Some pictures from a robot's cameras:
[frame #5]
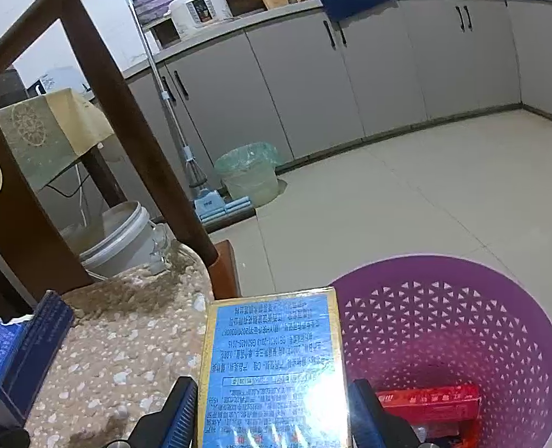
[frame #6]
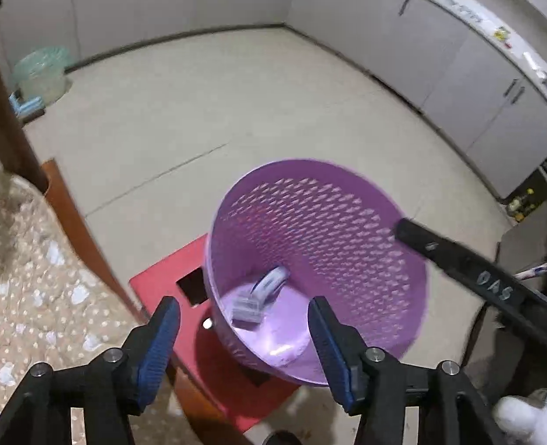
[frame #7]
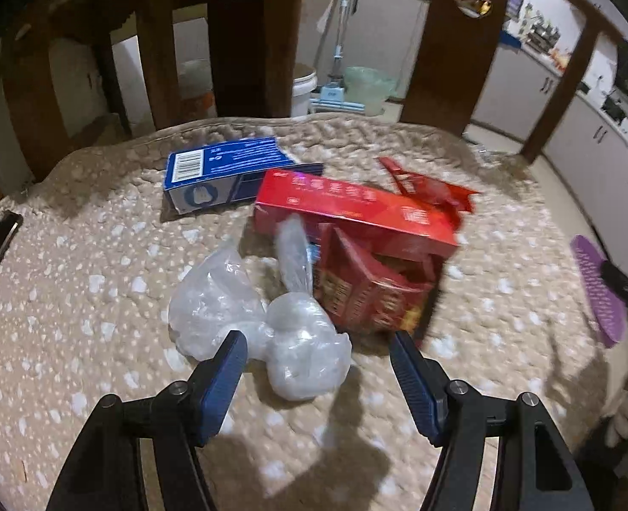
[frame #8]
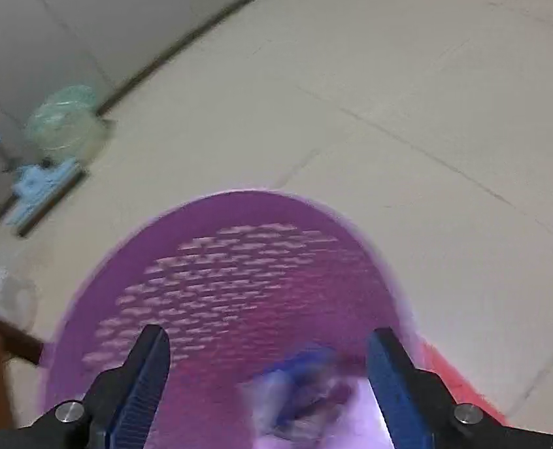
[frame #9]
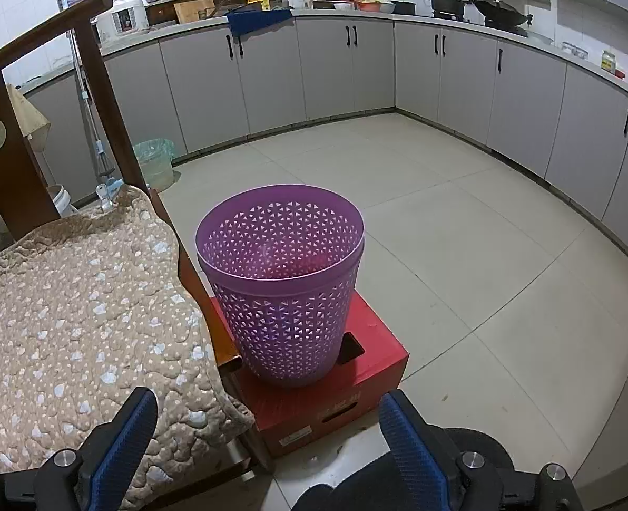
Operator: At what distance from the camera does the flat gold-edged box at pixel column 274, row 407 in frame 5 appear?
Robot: The camera is 3.8 in from the flat gold-edged box at pixel column 274, row 407 in frame 5.
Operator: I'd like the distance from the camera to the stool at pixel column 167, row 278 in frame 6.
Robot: I'd estimate 15.4 in.
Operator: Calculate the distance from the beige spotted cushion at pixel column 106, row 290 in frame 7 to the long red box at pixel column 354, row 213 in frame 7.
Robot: Roughly 7.4 in in a straight line.
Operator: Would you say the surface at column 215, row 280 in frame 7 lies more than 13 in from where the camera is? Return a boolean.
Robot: False
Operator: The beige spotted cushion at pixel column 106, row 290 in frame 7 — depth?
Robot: I'd estimate 5.9 in.
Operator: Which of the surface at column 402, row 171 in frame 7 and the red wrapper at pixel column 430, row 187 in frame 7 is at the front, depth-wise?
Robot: The red wrapper at pixel column 430, row 187 in frame 7 is nearer the lens.
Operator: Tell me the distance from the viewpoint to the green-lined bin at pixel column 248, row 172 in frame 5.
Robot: About 53.4 in.
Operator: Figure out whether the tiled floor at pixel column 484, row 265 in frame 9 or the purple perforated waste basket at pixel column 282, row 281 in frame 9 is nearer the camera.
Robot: The purple perforated waste basket is in front.
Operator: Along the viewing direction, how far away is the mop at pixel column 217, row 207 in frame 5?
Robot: 53.4 in.
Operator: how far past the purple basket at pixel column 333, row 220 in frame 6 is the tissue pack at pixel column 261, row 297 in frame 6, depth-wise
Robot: About 2.3 in.
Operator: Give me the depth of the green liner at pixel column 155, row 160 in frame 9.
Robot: It's 52.3 in away.
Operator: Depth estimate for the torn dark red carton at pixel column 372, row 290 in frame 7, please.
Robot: Looks like 4.7 in.
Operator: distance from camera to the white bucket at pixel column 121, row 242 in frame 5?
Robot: Roughly 34.1 in.
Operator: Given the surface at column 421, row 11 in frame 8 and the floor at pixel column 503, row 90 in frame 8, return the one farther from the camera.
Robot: Looks like the surface at column 421, row 11 in frame 8.
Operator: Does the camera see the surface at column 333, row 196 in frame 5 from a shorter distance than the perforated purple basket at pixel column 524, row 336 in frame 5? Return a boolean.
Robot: False
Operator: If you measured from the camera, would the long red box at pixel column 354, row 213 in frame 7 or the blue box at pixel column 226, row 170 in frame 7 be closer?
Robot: The long red box is nearer.
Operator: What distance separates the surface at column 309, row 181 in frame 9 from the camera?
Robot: 54.5 in.
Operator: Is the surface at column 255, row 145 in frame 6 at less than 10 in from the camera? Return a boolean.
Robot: False
